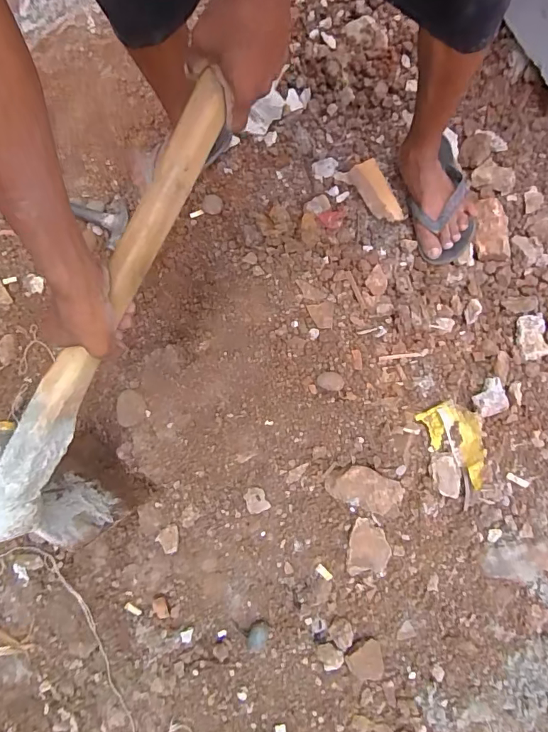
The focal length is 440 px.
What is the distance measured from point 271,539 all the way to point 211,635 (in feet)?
0.559

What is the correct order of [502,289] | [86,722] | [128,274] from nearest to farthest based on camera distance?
[128,274], [86,722], [502,289]

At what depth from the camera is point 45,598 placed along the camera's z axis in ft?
2.249

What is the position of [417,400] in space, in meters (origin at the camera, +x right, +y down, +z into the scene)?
(0.237, 0.057, 0.730)

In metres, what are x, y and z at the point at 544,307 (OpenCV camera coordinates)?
(0.474, -0.103, 0.773)

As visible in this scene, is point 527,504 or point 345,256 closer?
point 527,504

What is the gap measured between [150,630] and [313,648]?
247 mm

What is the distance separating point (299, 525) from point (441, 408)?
292 millimetres

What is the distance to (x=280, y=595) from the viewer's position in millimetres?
668

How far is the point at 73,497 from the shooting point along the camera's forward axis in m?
0.597

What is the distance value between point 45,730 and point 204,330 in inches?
24.82

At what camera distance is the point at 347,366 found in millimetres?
743

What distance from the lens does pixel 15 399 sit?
777 millimetres

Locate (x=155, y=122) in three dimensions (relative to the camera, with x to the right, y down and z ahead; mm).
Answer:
(-237, -484, 879)

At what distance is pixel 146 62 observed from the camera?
62.0 cm

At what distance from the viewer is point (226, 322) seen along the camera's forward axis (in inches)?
29.99

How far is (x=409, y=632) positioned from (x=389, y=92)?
941mm

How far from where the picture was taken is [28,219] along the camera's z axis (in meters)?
0.338

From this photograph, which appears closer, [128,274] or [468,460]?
[128,274]

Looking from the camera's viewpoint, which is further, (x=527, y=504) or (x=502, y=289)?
(x=502, y=289)

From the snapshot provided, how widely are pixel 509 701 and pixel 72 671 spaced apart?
2.091ft

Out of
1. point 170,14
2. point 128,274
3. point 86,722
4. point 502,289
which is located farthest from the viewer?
point 502,289

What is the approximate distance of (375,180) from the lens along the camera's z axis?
0.810 metres
